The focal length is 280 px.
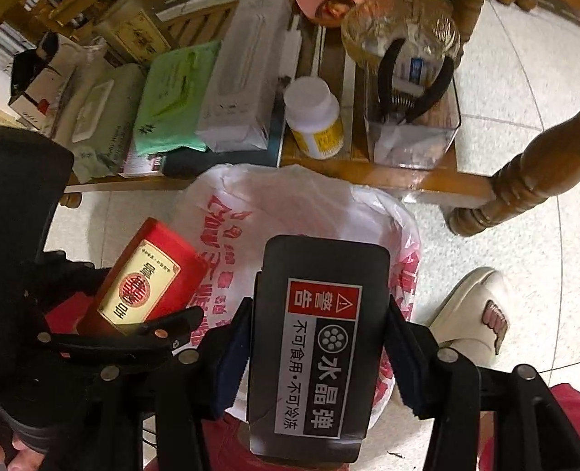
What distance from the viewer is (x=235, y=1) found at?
37.0cm

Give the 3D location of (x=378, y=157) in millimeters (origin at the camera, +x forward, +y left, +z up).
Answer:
(254, -84, 75)

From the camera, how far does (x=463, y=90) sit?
424 mm

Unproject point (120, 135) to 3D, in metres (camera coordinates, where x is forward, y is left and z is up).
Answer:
(0.319, 0.236, 0.134)

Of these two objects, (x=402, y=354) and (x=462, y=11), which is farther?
(x=462, y=11)

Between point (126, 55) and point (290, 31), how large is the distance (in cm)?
24.5

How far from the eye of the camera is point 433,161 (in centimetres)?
23.2

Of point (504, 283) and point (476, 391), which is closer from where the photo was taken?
point (476, 391)

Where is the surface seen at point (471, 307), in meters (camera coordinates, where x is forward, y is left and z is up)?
(0.319, -0.247, -0.101)

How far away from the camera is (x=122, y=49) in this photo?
11.29 inches

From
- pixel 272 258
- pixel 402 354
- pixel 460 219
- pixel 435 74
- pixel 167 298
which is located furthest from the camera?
pixel 460 219

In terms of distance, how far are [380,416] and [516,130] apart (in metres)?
0.589

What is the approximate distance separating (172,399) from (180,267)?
0.305ft

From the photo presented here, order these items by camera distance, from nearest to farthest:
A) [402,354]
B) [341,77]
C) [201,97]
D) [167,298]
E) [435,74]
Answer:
1. [402,354]
2. [167,298]
3. [435,74]
4. [201,97]
5. [341,77]

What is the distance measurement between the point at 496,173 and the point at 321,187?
19.2 cm

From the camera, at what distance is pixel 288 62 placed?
0.962 ft

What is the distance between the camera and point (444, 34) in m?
0.238

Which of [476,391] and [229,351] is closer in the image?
[476,391]

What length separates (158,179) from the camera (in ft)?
1.081

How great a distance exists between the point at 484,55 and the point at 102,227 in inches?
38.52

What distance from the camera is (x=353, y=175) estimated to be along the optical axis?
0.275 metres

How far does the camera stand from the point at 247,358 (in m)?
0.101

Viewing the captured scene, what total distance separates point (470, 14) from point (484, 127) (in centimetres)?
21.9
